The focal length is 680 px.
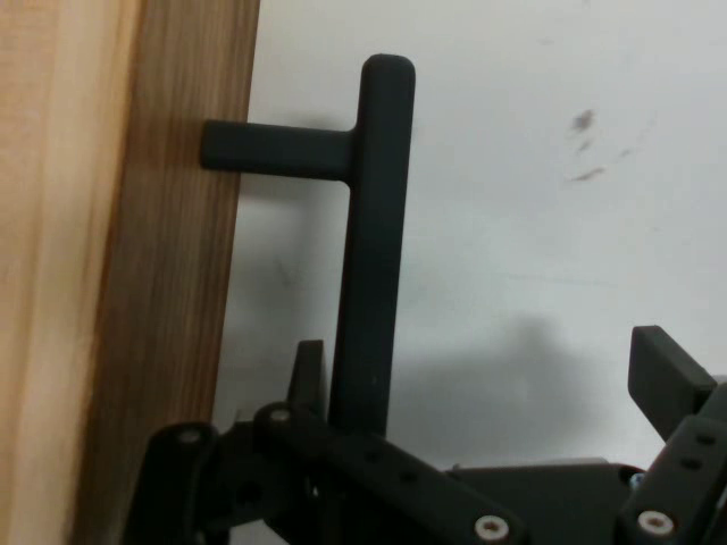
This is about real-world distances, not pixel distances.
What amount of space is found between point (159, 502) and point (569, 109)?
0.195m

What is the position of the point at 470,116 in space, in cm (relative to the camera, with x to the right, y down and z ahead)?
(3.7, -5.5, 24.2)

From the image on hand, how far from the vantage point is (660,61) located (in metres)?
0.246

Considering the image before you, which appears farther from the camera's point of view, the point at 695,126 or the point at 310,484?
the point at 695,126

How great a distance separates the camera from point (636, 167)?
0.785ft

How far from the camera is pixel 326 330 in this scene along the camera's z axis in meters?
0.231

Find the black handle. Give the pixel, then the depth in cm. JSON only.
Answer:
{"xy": [370, 250], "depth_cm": 16.7}

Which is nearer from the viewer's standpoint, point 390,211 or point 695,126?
point 390,211

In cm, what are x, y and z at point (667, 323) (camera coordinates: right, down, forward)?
(10.1, 1.7, 23.2)

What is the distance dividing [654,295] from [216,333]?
147 mm

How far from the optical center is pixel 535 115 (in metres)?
0.242

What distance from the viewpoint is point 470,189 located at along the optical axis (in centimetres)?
23.8

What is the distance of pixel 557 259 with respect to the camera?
23.5 cm

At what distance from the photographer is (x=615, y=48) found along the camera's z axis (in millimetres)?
246

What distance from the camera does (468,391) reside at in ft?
0.748

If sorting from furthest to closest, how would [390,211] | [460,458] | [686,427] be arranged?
[460,458] → [390,211] → [686,427]

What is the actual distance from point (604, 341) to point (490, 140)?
7.9 cm
